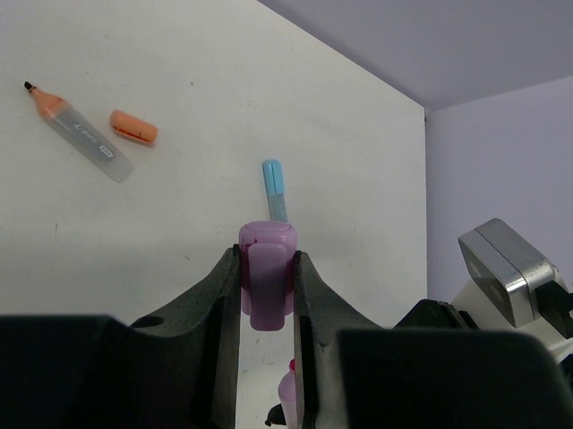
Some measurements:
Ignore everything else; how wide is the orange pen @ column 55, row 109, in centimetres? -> Around 2.4 cm
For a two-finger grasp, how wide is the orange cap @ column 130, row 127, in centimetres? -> Around 2.1 cm
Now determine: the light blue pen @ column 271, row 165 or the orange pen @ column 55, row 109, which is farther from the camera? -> The light blue pen
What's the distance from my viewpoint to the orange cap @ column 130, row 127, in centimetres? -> Around 32.4 cm
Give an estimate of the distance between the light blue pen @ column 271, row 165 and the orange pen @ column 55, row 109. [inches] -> Around 9.5 in
